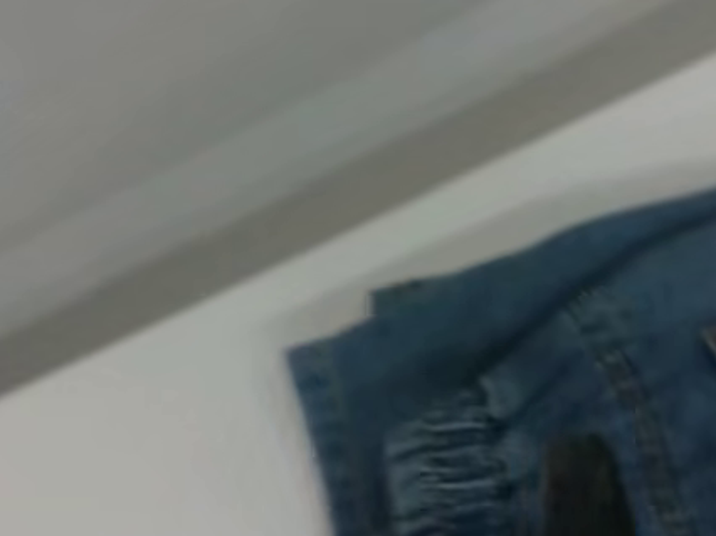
[request] Along the viewing direction, how far away is pixel (101,158)? [millimetres] Number only.
[reply] 488
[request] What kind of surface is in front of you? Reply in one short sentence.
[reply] It is a plain, smooth white surface.
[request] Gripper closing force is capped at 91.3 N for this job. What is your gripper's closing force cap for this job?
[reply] 91.3 N
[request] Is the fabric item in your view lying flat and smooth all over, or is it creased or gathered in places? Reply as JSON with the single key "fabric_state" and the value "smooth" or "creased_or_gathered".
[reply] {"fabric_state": "creased_or_gathered"}
[request] What's the depth of pixel (432,88) in this frame? [millimetres] Number only.
[reply] 489
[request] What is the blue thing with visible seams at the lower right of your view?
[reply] A denim garment
